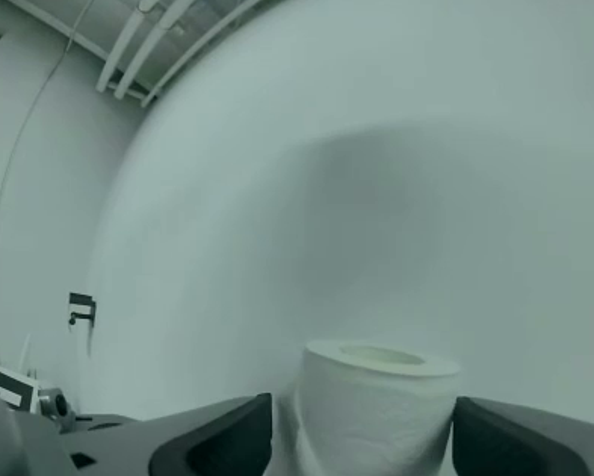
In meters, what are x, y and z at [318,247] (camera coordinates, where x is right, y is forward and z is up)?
(0.017, 0.188, -0.007)

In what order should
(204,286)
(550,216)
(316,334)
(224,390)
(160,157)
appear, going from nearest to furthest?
(550,216) < (316,334) < (224,390) < (204,286) < (160,157)

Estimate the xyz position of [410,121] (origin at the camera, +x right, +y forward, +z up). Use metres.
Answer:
(0.092, 0.177, 0.106)

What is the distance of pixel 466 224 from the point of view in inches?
4.80

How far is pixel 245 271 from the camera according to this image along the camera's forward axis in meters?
0.234

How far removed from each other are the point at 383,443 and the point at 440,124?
21.5 cm

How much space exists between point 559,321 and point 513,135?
13.7 centimetres

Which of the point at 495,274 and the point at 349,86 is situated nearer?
the point at 495,274

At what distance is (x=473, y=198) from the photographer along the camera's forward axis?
0.124 m

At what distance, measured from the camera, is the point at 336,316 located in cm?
15.7

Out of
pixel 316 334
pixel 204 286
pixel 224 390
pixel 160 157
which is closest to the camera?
pixel 316 334

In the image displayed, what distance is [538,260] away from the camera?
0.086 meters

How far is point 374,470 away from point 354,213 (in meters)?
0.163

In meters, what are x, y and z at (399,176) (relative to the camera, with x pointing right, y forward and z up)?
(0.076, 0.165, 0.050)

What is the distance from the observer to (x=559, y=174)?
0.090m

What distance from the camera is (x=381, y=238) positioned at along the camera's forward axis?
15.6cm

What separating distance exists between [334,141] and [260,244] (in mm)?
123

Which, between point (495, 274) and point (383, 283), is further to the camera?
point (383, 283)

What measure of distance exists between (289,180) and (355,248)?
0.111 meters

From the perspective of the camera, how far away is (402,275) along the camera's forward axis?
5.39 inches

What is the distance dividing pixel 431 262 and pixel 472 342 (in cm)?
5.7

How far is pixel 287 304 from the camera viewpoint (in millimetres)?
188
